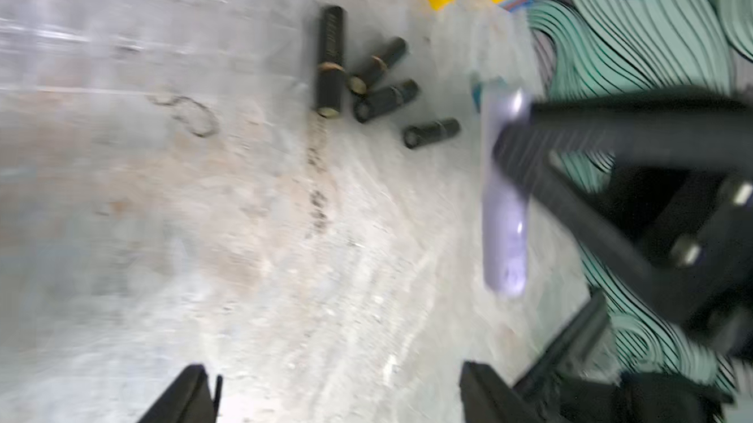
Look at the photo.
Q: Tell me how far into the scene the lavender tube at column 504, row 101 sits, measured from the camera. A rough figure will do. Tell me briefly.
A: About 5 inches from the camera.
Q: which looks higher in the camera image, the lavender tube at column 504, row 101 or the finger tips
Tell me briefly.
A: In the camera image, the lavender tube at column 504, row 101 appears higher than the finger tips.
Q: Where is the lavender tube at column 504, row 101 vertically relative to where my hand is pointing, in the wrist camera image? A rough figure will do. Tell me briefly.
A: 2 inches up in the wrist view.
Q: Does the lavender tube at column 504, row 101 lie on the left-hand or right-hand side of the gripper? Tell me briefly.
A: Right, I think.
